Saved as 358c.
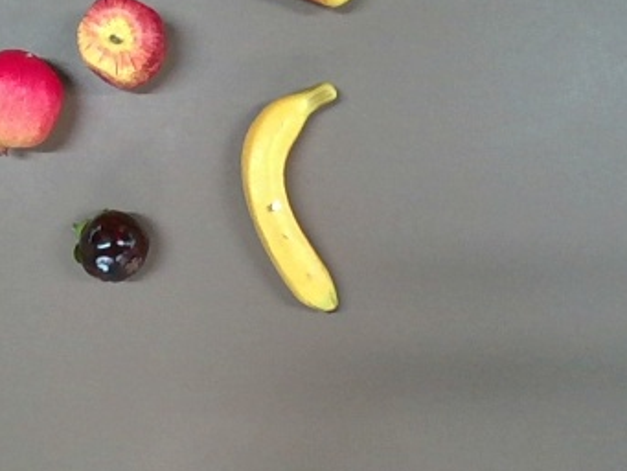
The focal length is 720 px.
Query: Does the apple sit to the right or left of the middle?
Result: left
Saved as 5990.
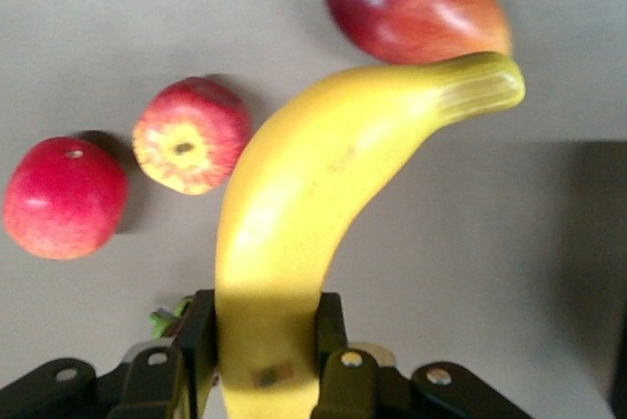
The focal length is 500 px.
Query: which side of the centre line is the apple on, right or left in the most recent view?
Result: left
